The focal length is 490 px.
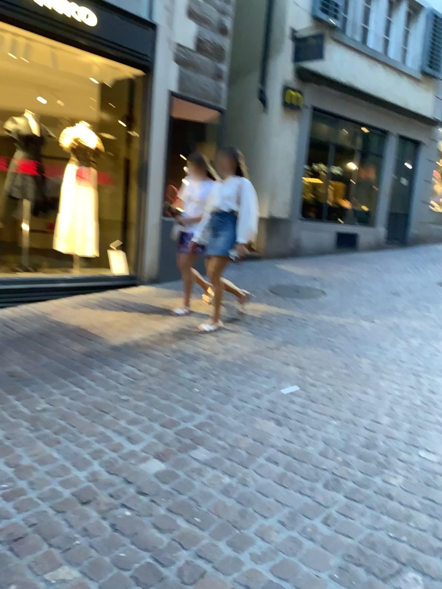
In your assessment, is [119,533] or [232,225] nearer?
[119,533]

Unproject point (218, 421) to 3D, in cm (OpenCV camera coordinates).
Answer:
(-1, 70, 259)

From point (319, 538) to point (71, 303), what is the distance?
12.1 ft

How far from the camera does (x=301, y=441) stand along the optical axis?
238 cm

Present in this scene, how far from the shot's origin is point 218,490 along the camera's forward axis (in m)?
1.99

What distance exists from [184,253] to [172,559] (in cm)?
344

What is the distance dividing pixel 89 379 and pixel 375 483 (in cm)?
182

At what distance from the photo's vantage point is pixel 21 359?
3414mm

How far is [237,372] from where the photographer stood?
3.24 m

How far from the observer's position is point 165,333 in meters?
4.03

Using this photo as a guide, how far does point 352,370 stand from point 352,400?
1.60ft

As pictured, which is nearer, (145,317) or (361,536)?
(361,536)

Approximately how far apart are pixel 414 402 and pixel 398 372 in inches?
18.2

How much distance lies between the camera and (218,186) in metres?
4.30

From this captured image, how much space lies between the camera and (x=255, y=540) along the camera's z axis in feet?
5.61

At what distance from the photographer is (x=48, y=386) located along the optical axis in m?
2.98

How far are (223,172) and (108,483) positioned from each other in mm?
2990

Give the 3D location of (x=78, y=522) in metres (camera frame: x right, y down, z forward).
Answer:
(-0.52, 0.85, 1.79)

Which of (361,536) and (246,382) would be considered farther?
(246,382)

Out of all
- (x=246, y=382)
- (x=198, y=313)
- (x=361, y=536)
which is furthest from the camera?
(x=198, y=313)

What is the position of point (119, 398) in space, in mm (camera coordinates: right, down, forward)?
(-582, 638, 2840)

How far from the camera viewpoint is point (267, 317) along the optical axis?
457 centimetres

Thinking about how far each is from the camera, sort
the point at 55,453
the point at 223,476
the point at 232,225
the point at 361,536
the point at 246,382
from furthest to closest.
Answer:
the point at 232,225 > the point at 246,382 > the point at 55,453 > the point at 223,476 > the point at 361,536
